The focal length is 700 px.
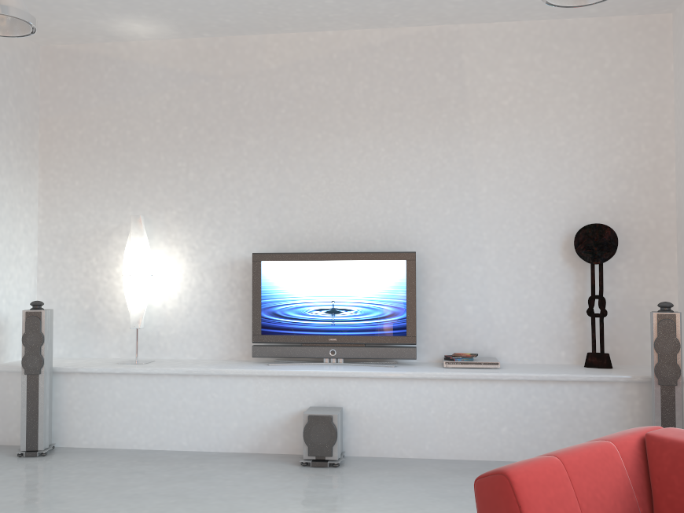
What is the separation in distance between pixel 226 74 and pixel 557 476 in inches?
187

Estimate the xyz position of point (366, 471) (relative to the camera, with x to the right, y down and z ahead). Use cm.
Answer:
(17, 150, 486)

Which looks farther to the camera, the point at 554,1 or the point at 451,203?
the point at 451,203

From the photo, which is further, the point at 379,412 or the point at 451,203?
the point at 451,203

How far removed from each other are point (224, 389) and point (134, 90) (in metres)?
2.82

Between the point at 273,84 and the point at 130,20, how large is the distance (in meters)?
1.29

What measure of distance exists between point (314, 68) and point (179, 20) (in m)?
1.19

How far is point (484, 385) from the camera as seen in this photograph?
5.19 meters

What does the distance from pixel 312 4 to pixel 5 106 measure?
273cm

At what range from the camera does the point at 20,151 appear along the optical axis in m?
6.06

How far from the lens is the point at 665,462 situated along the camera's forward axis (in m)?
2.60

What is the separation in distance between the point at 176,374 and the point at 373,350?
1570 mm

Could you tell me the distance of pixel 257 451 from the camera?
5383mm

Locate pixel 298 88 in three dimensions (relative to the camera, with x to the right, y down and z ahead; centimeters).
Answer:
(-38, -146, 606)

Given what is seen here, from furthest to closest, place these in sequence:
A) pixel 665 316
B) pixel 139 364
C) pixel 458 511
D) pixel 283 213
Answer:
pixel 283 213
pixel 139 364
pixel 665 316
pixel 458 511

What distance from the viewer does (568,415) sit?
5107 mm

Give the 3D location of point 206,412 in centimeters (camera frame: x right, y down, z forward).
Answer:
(-106, 122, 544)

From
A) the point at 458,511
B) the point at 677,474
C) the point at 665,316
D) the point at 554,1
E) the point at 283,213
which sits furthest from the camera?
the point at 283,213

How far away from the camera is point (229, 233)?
6.09 m

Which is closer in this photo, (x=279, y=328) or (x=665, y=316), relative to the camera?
(x=665, y=316)

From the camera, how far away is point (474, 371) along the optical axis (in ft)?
17.1

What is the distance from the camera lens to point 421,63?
5939mm

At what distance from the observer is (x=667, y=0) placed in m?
5.43
